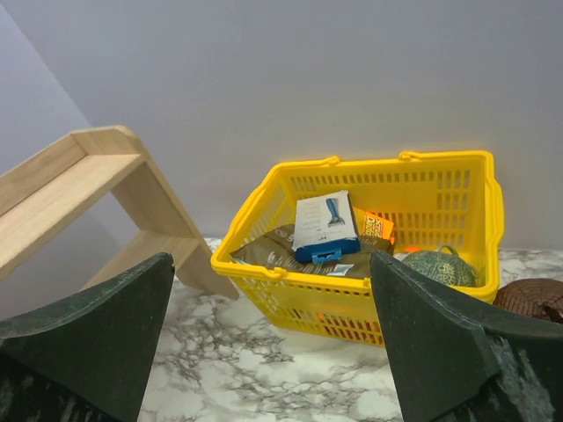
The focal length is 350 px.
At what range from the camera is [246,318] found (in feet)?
2.638

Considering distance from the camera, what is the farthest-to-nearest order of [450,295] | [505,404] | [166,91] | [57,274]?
[57,274] → [166,91] → [450,295] → [505,404]

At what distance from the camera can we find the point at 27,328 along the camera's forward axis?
0.233 feet

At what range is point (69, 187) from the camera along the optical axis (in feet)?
1.957

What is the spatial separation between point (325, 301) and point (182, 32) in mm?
579

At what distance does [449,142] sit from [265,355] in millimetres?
555

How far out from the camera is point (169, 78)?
0.759 meters

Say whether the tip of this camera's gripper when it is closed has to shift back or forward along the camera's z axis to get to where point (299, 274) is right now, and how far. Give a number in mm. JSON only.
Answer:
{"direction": "forward", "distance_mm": 388}

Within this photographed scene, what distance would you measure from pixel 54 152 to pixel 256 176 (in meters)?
0.428

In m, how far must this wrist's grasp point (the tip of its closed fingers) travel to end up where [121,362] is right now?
0.068

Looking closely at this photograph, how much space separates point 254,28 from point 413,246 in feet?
1.844

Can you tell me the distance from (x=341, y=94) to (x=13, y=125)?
0.730 m

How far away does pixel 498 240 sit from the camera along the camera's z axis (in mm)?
453

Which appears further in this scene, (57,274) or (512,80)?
(57,274)

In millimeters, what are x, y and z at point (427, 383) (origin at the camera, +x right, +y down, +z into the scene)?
(38, 45, 90)

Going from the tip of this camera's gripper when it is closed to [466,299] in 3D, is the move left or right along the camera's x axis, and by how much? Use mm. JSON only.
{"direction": "right", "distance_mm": 54}

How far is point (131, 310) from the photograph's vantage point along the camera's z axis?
0.108 m

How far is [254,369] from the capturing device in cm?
69.8

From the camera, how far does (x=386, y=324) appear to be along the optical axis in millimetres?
125

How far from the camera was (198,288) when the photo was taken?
93.4 centimetres

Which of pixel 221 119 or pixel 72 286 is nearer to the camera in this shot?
pixel 221 119

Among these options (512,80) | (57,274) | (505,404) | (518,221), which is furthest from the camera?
(57,274)

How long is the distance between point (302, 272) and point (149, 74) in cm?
55.5

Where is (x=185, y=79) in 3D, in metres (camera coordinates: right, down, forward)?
(-0.214, -0.289, 0.746)

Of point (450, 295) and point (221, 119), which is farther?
point (221, 119)

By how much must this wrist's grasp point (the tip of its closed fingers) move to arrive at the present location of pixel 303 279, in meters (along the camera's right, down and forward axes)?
(0.035, 0.081, 0.378)

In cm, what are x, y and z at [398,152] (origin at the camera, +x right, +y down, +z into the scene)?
(22.9, -12.0, 68.6)
